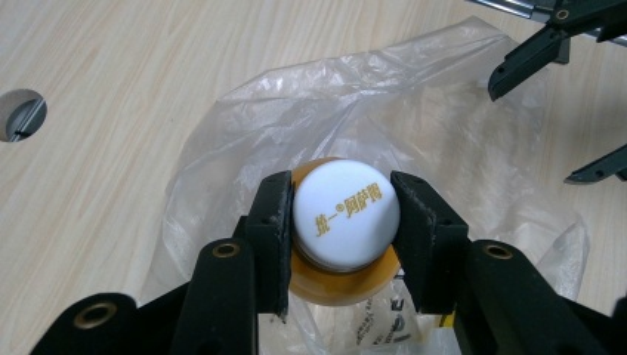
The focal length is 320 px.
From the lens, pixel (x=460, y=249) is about 74 millimetres away.
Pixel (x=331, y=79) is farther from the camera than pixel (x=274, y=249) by 191 millimetres.
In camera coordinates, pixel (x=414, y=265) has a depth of 83 millimetres.
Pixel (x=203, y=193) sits 254 millimetres from the camera.
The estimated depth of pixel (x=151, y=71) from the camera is 287 millimetres.
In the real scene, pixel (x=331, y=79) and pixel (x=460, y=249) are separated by 215 millimetres, point to point.
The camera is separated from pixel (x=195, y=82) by 285 millimetres.
